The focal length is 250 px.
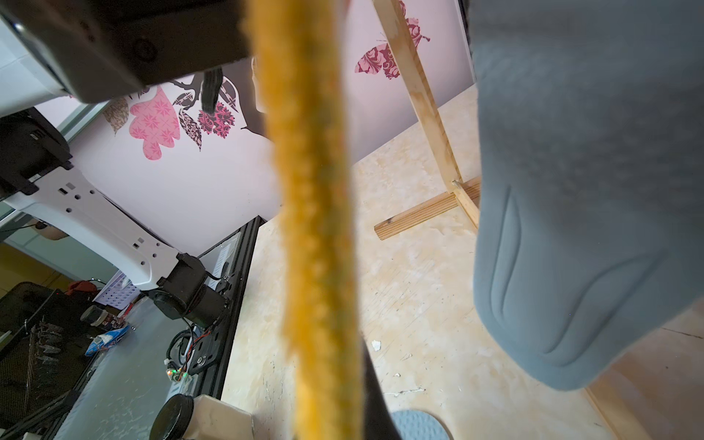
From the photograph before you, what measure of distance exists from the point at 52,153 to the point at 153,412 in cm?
41.2

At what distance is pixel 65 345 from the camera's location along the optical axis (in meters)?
1.059

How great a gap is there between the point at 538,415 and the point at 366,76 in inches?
25.05

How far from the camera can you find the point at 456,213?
364 millimetres

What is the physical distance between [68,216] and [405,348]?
0.450 metres

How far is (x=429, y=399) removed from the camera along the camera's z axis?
23.6 centimetres

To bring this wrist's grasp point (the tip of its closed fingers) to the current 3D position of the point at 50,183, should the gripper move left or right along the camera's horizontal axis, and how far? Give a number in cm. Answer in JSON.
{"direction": "left", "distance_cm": 36.6}

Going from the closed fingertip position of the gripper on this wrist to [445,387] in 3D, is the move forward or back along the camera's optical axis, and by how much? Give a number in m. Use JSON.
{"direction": "forward", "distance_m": 0.141}

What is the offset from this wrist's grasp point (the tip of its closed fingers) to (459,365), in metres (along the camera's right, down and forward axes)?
(0.114, 0.090, 0.145)

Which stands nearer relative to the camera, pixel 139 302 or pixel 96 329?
pixel 96 329

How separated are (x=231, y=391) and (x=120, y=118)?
2.050 ft

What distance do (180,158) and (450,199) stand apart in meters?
0.668

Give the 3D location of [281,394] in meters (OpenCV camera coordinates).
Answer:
(-0.082, 0.225, 0.324)

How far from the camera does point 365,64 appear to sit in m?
0.605

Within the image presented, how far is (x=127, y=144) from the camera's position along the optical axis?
61.8 cm

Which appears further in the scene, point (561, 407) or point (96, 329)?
point (96, 329)

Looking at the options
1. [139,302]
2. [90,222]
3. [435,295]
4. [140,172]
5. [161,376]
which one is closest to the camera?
[435,295]

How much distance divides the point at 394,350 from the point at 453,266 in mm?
120

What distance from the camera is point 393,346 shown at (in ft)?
0.941

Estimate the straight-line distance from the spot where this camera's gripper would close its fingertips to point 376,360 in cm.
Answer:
22.4

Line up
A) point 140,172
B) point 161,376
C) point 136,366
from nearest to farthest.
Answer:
point 161,376
point 136,366
point 140,172

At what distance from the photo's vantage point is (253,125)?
0.638 m

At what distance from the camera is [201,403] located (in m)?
0.270

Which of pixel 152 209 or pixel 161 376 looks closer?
pixel 161 376

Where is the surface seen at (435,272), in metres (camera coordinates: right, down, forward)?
(0.120, 0.073, 0.319)

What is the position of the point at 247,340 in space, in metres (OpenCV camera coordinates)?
(-0.166, 0.209, 0.428)

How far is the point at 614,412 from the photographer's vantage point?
0.172m
